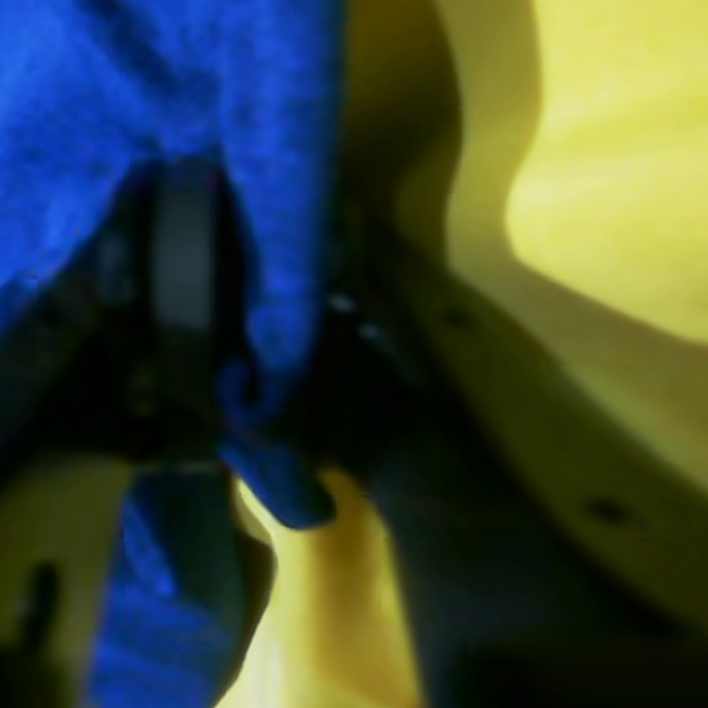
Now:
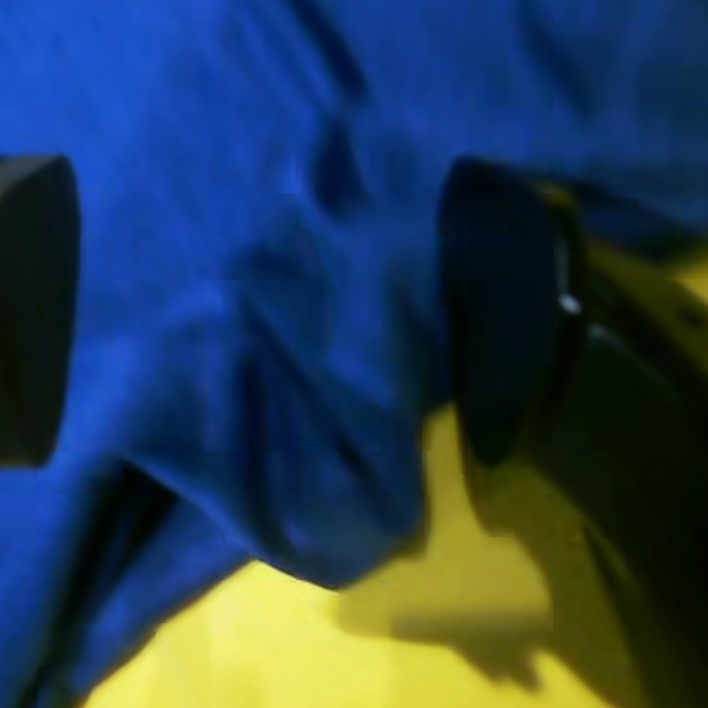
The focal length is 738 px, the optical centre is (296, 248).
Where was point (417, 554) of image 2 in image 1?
moved
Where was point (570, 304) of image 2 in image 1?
on the gripper
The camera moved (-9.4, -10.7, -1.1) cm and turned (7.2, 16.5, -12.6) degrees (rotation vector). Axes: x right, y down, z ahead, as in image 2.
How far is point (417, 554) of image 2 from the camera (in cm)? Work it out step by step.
In image 1: it moved, so can't triangulate
Depth ≈ 14.8 cm
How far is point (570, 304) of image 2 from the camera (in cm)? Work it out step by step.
In image 1: it moves with the camera, so can't triangulate
Depth ≈ 7.8 cm
